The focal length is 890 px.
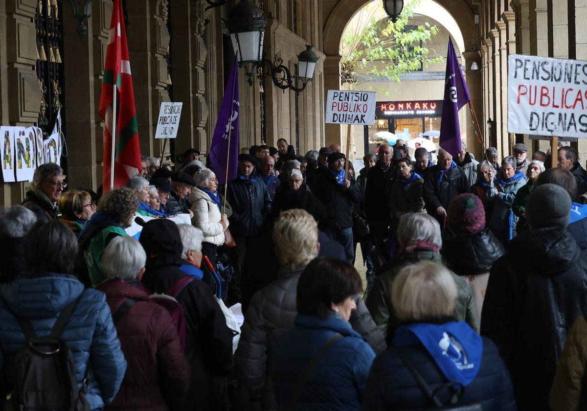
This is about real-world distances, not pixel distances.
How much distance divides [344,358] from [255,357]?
0.87 metres

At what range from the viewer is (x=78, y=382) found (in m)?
3.72

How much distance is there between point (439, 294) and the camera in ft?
9.89

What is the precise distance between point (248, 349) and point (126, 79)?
3.85 m

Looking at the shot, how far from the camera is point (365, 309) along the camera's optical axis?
4059 millimetres

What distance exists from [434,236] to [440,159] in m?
6.67

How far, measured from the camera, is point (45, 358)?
142 inches

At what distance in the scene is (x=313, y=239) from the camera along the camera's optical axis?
442cm

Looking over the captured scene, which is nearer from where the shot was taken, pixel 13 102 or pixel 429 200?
pixel 13 102

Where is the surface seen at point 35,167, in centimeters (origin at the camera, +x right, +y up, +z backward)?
(-258, 38, -886)

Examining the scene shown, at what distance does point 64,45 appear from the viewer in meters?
10.9

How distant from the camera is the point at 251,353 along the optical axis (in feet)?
13.5

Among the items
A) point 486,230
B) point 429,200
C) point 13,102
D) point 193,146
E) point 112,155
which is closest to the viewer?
point 486,230

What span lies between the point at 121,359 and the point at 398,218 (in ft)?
25.2

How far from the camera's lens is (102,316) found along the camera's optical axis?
146 inches

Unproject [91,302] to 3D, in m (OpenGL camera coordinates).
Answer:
(-0.84, -0.40, -3.71)

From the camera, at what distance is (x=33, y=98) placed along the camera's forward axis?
895cm

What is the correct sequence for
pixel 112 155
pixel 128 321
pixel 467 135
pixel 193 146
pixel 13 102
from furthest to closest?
pixel 467 135 > pixel 193 146 > pixel 13 102 > pixel 112 155 > pixel 128 321

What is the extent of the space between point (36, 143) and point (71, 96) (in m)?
2.19

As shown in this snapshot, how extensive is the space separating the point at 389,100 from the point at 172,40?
1569 inches

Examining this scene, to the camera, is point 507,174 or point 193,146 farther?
point 193,146

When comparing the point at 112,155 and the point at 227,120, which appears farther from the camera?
the point at 227,120

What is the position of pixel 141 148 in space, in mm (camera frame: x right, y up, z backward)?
(-2308, 871, -13414)
